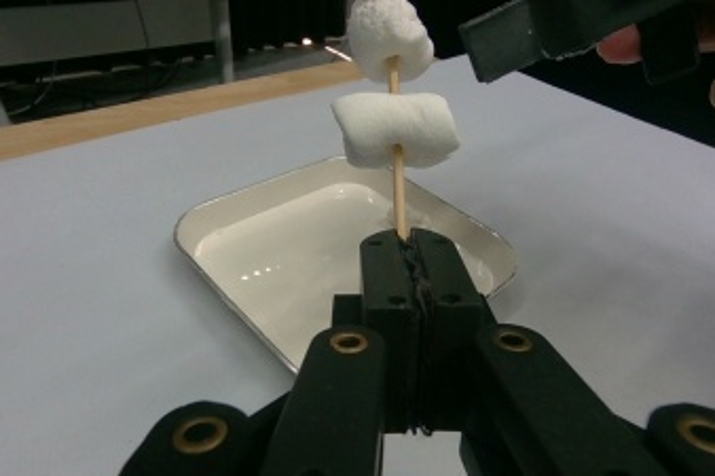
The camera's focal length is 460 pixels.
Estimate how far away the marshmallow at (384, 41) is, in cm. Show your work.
Real size ≈ 2.8 cm
Opposite edges: (350, 41), (430, 41)
Size in pixels = 430 − 350 = 80 px
Distance from the camera = focal length × real size ÷ size in pixels = 460 × 2.8 ÷ 80 = 16.1 cm
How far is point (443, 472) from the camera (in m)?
0.180
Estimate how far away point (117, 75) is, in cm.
190.0
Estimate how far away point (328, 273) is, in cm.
25.7
